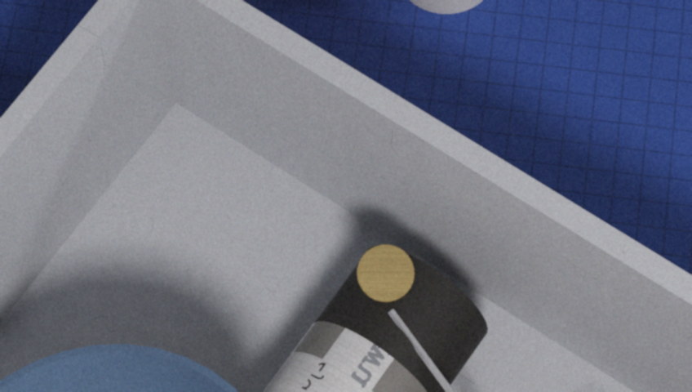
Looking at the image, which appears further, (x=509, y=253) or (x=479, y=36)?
(x=479, y=36)

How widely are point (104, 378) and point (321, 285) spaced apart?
0.441 ft

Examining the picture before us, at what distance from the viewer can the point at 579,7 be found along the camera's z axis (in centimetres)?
100.0

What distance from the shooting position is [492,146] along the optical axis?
97.2cm

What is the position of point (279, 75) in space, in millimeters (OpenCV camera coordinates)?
(-27, -48, 878)

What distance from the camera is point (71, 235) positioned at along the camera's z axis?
37.57 inches

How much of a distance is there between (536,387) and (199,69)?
195 millimetres

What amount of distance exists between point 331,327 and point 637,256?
0.431 feet

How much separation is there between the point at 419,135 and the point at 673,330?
12.2cm

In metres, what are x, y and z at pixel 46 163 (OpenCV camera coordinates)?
(-0.120, -0.013, 0.886)

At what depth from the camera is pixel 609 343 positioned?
2.939ft

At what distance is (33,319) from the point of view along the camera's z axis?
0.939 metres

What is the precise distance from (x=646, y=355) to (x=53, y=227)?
0.254m

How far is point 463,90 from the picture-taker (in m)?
0.984

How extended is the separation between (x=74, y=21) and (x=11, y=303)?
0.141 meters

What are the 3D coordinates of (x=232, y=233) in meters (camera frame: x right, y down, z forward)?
(-0.049, 0.016, 0.954)

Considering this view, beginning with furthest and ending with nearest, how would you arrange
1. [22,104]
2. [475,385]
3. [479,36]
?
[479,36] > [475,385] > [22,104]

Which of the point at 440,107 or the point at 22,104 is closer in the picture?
the point at 22,104

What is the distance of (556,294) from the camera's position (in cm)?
88.8

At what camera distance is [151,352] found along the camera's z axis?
32.66 inches

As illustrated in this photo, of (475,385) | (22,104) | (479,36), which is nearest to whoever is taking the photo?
(22,104)

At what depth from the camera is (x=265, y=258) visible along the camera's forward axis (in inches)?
37.36

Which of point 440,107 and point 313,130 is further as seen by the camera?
point 440,107
